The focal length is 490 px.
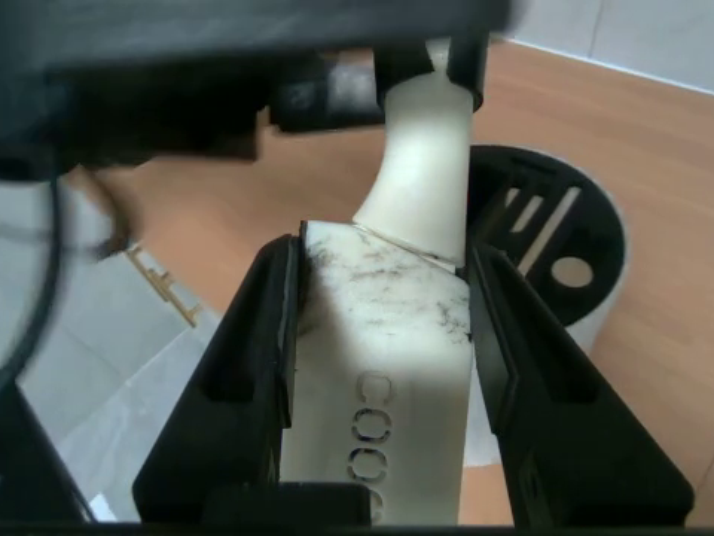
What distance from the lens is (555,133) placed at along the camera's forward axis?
62.7cm

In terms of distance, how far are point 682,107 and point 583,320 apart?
53.1 cm

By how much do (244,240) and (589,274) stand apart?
0.427m

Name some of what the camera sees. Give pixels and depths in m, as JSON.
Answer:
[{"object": "cream spatula", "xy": [393, 343], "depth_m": 0.122}]

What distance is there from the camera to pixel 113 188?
702mm

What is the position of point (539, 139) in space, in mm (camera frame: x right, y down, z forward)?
(231, -164, 621)

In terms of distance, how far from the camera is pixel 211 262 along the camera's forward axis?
0.580 m

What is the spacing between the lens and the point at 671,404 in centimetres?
40.3

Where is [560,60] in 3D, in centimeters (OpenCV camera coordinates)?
(29.9, -30.6, 72.0)

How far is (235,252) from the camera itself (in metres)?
0.584

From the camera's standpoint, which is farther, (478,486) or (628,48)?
(628,48)

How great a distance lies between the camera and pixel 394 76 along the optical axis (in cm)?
13.4

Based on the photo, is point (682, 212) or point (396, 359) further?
point (682, 212)

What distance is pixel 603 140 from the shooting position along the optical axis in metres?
0.606

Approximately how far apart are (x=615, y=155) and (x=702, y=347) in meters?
0.259

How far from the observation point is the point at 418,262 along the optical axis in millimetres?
127

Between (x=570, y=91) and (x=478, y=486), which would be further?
(x=570, y=91)

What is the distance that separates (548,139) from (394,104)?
0.553 meters
